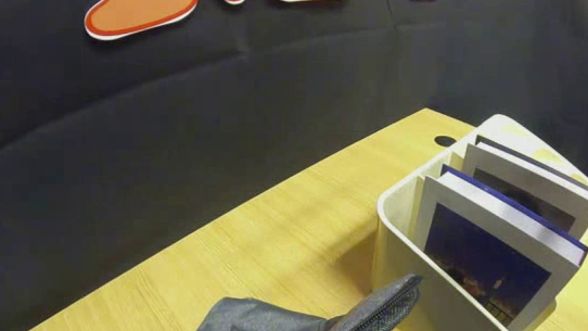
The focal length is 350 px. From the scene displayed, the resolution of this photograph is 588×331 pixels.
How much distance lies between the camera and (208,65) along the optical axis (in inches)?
17.36

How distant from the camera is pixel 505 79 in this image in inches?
41.49

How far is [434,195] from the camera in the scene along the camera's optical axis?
320 mm

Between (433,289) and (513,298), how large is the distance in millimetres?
87

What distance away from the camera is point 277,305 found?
460mm

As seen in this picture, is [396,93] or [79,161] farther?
[396,93]

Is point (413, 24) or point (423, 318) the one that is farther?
point (413, 24)

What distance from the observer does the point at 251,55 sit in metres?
0.48

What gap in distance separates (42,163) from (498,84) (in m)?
1.30

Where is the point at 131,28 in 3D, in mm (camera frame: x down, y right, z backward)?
(-188, -179, -340)

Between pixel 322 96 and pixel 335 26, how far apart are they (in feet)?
0.49

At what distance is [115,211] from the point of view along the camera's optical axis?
0.46 metres

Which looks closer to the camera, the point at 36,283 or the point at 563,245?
the point at 563,245

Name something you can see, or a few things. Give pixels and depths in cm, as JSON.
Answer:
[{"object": "wooden table", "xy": [268, 238], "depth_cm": 57.7}, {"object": "white bookshelf", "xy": [400, 255], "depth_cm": 34.0}]

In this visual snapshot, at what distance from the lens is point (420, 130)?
849 mm

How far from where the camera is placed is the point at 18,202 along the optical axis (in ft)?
1.12

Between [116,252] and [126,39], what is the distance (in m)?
0.37

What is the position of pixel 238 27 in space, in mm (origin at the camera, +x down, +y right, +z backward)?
(-216, -72, -434)
